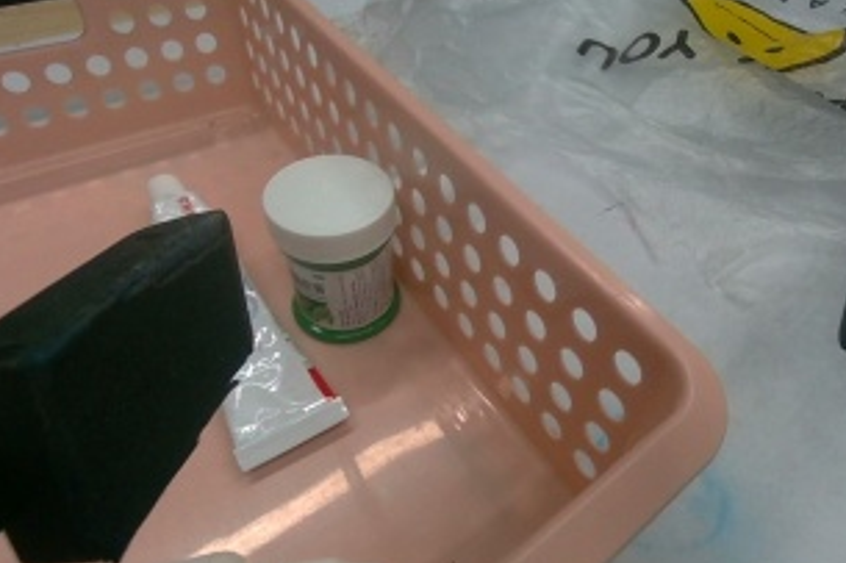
> How far apart, point to point, are the pink perforated plastic basket located at (x=533, y=428) and the little white jar located at (x=331, y=209) in cm? Answer in a sentence.
Measured in 3D, the distance from the pink perforated plastic basket located at (x=533, y=428) to the little white jar located at (x=331, y=209) is 9.2 centimetres.
> What's your best estimate of how long the little white jar is in cm? Answer in a sentence.
From one end to the other, the little white jar is roughly 6.5 centimetres.
> Let's figure out how wide the little white jar is. (Unit: cm) Answer in a sentence.
The physical width of the little white jar comes out to 3.2 centimetres.
